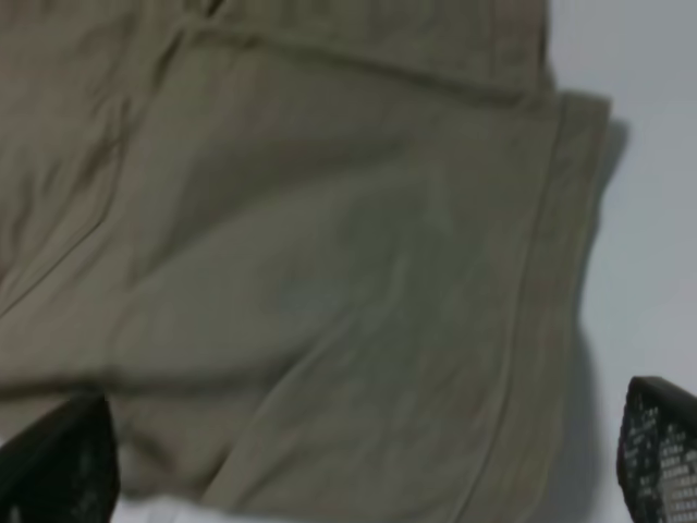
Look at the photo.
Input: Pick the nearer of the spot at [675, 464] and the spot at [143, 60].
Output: the spot at [675, 464]
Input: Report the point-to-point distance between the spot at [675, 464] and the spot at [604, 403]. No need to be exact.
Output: 192 mm
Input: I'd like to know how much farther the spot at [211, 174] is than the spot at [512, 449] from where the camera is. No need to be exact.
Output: 61 mm
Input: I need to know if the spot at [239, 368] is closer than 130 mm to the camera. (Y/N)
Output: N
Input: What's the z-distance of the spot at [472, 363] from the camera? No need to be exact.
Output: 291 mm
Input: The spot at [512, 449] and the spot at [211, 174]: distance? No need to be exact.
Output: 193 mm
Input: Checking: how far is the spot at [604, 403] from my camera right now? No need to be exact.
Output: 280 mm
